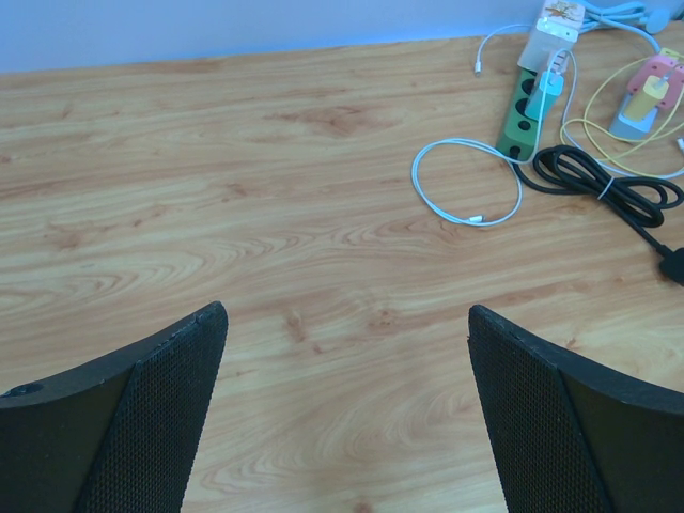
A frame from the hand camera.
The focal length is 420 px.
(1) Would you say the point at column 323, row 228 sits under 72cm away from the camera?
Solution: Yes
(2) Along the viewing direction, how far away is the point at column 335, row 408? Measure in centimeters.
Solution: About 37.8cm
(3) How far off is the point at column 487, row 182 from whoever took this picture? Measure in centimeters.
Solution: About 52.1cm
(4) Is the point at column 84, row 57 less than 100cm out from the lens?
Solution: Yes
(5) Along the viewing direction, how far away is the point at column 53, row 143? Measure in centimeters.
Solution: About 49.0cm
